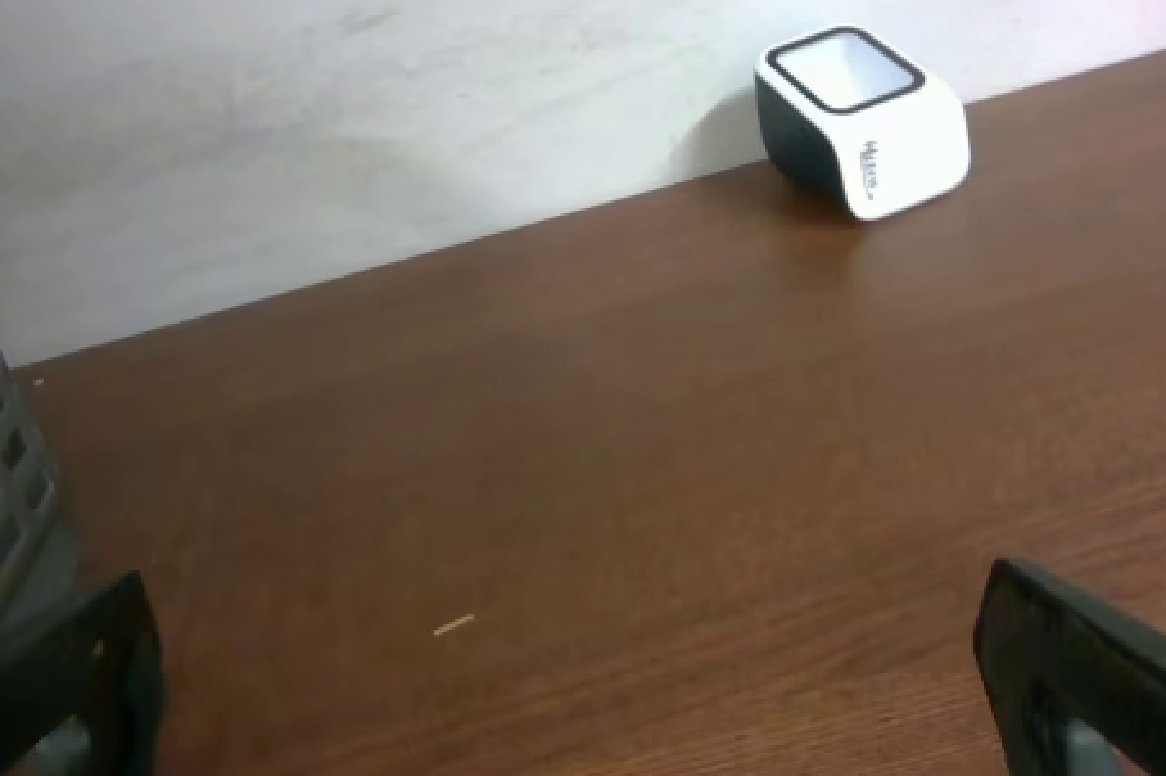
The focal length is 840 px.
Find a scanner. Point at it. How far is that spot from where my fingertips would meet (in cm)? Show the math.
Where the fingertips would meet: pixel (566, 610), depth ≈ 9.5 cm
Scanner: pixel (861, 124), depth ≈ 48.2 cm
Forward = object depth − fingertip depth = 48.2 − 9.5 = 38.7 cm
Right of the fingertips ≈ 16.7 cm
Down from the fingertips ≈ -14.4 cm
Distance = √(forward² + right² + down²) = √(38.7² + 16.7² + (-14.4)²) = 44.5 cm
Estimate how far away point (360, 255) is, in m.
0.604
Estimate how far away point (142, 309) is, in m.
0.597
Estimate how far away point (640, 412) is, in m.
0.398
